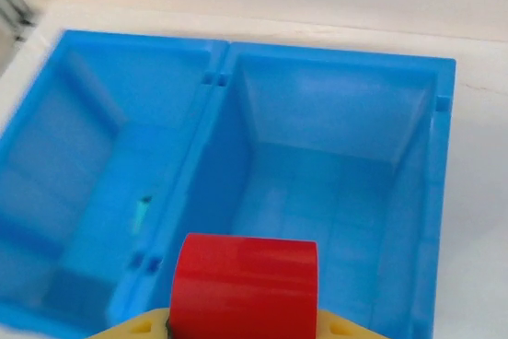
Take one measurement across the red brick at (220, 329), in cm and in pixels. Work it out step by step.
Real size ≈ 2.9 cm
Edge pixels: (169, 326), (315, 335)
Apparent size = √((315 - 169)² + (335 - 326)²) = 146 px
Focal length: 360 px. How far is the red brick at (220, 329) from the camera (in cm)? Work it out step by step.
Distance from the camera = focal length × real size / apparent size = 360 × 2.9 / 146 = 7.2 cm
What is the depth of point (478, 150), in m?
0.32
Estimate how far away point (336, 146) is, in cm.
32.4
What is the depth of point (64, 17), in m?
0.50
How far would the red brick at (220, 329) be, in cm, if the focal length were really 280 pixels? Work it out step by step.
Distance from the camera = focal length × real size / apparent size = 280 × 2.9 / 146 = 5.6 cm
